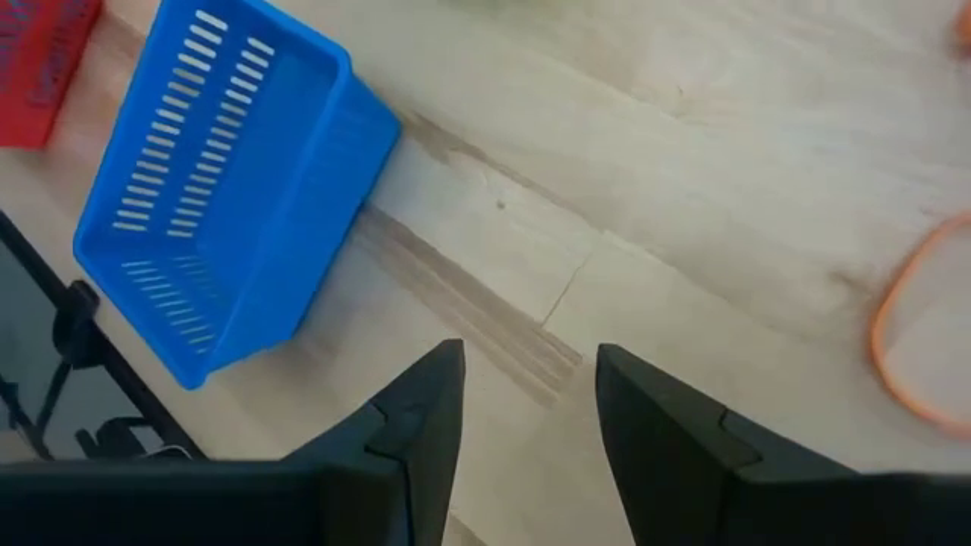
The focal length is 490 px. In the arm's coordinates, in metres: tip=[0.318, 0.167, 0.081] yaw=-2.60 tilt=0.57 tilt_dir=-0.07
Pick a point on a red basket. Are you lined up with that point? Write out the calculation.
Red basket: pixel (46, 25)
Where the gripper would land: (620, 315)
Offset right in the image ≈ -0.352 m
Offset up in the image ≈ 0.168 m
Image right, in the arm's axes = (cos(yaw), sin(yaw)) = (cos(-2.60), sin(-2.60)) = (-0.857, -0.516)
Image up, in the arm's axes = (-sin(yaw), cos(yaw)) = (0.516, -0.857)
Move = offset right * image right + offset up * image up = -0.352 * (-0.857, -0.516) + 0.168 * (0.516, -0.857) = (0.388, 0.038) m
Goal = tip + move = (0.318, 0.167) + (0.388, 0.038) = (0.706, 0.205) m
Length of the move = sqrt(0.388^2 + 0.038^2) = 0.390 m
Lined up (within 0.02 m)? 0.390 >= 0.02, so no
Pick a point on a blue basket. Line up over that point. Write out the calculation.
Blue basket: pixel (254, 137)
Where the gripper would land: (620, 315)
Offset right in the image ≈ -0.193 m
Offset up in the image ≈ 0.086 m
Image right, in the arm's axes = (cos(yaw), sin(yaw)) = (cos(-2.60), sin(-2.60)) = (-0.857, -0.516)
Image up, in the arm's axes = (-sin(yaw), cos(yaw)) = (0.516, -0.857)
Move = offset right * image right + offset up * image up = -0.193 * (-0.857, -0.516) + 0.086 * (0.516, -0.857) = (0.210, 0.026) m
Goal = tip + move = (0.318, 0.167) + (0.210, 0.026) = (0.528, 0.193) m
Length of the move = sqrt(0.210^2 + 0.026^2) = 0.212 m
Lined up to begin with (within 0.02 m)? 0.212 >= 0.02, so no
